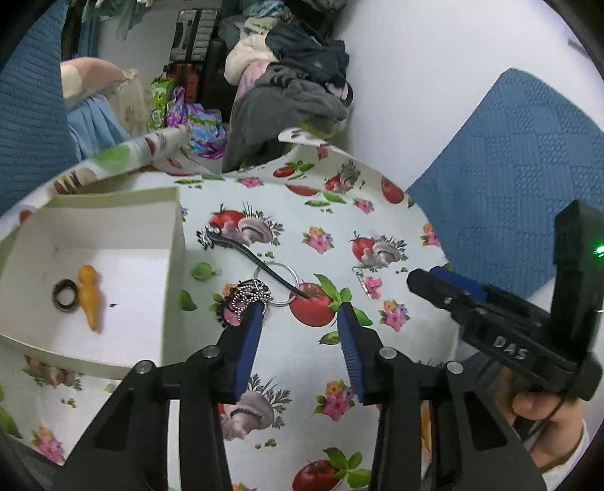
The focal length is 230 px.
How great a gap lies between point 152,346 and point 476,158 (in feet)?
1.913

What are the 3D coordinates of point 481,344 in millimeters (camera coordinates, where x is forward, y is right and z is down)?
(83, 92, 48)

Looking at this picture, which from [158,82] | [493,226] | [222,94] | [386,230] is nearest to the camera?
[493,226]

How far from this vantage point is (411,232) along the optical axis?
42.2 centimetres

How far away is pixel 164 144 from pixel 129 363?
1.536 ft

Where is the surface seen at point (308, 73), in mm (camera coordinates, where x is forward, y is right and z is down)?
(674, 33, -648)

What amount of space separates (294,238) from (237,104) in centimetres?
74.4

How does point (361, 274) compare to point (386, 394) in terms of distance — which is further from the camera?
point (361, 274)

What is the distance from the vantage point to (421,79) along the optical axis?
490 mm

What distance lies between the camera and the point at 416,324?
0.325 meters

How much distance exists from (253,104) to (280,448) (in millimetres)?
874

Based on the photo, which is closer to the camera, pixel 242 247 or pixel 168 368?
pixel 168 368

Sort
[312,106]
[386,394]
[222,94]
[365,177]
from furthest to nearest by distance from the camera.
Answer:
[222,94], [312,106], [365,177], [386,394]

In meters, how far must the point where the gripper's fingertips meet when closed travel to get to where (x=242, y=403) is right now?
0.154

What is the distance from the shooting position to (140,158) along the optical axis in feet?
1.114

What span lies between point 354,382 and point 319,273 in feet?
0.869

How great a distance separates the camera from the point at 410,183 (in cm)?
58.9

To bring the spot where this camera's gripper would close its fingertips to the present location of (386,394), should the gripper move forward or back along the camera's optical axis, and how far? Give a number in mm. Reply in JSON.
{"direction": "back", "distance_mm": 69}

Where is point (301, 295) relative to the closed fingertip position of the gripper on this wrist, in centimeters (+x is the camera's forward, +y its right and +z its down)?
(17.1, 0.2, 2.5)

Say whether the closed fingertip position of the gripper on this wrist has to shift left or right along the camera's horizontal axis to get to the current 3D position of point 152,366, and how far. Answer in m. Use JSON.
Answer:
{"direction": "left", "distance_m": 0.054}

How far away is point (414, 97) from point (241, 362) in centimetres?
77.7

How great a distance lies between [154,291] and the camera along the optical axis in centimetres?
23.7

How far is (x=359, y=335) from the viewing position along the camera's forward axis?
0.091 metres

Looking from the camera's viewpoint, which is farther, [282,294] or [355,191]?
[355,191]

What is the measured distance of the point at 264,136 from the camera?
682mm

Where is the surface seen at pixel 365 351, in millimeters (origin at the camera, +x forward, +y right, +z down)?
(81, 25, 40)

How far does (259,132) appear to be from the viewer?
680 mm
